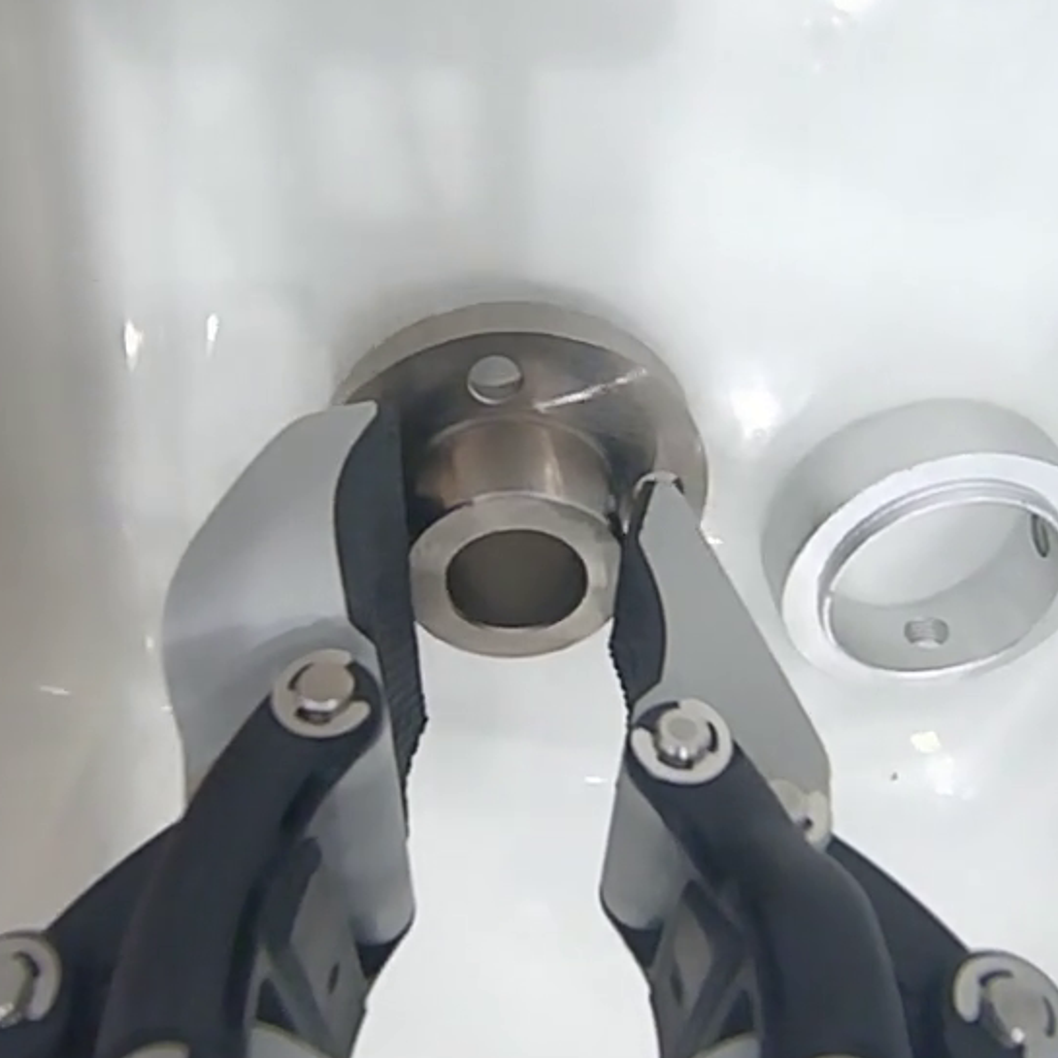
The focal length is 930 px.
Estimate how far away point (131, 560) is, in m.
0.152
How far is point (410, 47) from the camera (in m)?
0.107
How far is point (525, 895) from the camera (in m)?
0.214
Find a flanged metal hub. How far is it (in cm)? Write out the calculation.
Pixel: (534, 414)
Endpoints: (481, 306), (594, 630)
Size in the image = √((594 - 481)² + (630 - 306)²) = 343 px
Physical size ≈ 4.8 cm
Distance from the camera = focal length · physical size / size in the image = 930 · 4.8 / 343 = 13.0 cm
